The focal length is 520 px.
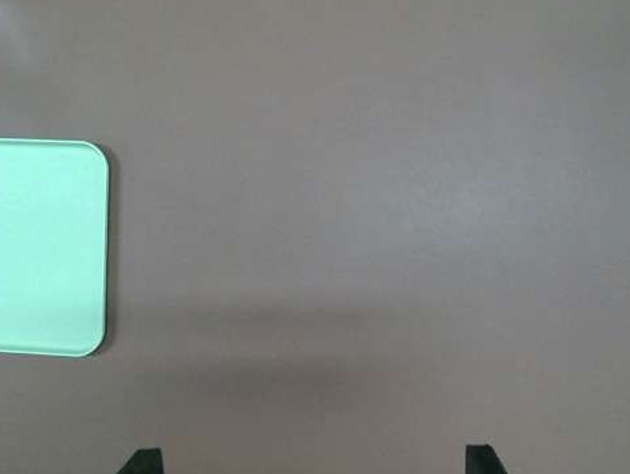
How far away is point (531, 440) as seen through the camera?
1.898 ft

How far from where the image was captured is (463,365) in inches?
23.29

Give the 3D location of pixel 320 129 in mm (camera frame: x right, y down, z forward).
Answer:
(7, -127, 621)

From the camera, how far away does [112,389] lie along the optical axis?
25.50 inches

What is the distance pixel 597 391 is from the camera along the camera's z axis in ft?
1.871

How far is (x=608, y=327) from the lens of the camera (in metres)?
0.571

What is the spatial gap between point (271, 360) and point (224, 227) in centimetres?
17.1

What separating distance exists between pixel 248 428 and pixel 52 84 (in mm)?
490

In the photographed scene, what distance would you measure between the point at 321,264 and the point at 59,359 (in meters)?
0.354

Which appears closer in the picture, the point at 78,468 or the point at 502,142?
the point at 502,142

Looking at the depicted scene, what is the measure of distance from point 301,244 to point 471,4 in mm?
344

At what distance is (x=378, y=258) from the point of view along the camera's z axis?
608 mm

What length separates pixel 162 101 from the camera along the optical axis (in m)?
0.648

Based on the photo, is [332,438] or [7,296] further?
[7,296]

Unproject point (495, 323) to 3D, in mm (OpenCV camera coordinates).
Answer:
(213, 102, 588)

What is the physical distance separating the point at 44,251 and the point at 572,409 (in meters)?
0.671

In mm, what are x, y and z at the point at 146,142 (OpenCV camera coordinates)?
(-205, -114, 649)

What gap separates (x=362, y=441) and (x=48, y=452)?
15.79 inches

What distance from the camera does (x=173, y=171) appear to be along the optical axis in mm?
644

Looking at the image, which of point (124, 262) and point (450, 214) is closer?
point (450, 214)

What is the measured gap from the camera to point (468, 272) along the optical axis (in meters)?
0.594
